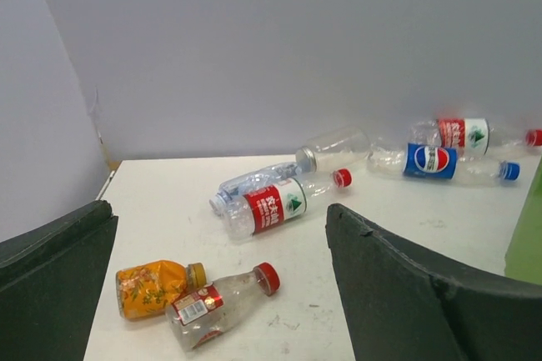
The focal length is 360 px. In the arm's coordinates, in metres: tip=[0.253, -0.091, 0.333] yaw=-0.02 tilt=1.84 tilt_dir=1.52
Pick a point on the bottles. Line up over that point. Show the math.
Bottles: at (267, 205)
Where the gripper would land: below the image
Error right in the image ≈ 0.029 m
Error up in the image ≈ 0.307 m
Image right, in the arm's axes = (cos(yaw), sin(yaw)) = (cos(-0.02), sin(-0.02)) = (1.000, -0.020)
Image up, in the arm's axes = (-sin(yaw), cos(yaw)) = (0.020, 1.000)
Move = error right × image right + error up × image up = 0.029 × (1.000, -0.020) + 0.307 × (0.020, 1.000) = (0.035, 0.306) m
Goal = tip + move = (0.253, -0.091) + (0.035, 0.306) = (0.288, 0.215) m
Length of the move = √(0.035² + 0.306²) = 0.308 m
Lined up to begin with (within 0.02 m)? 0.308 ≥ 0.02, so no
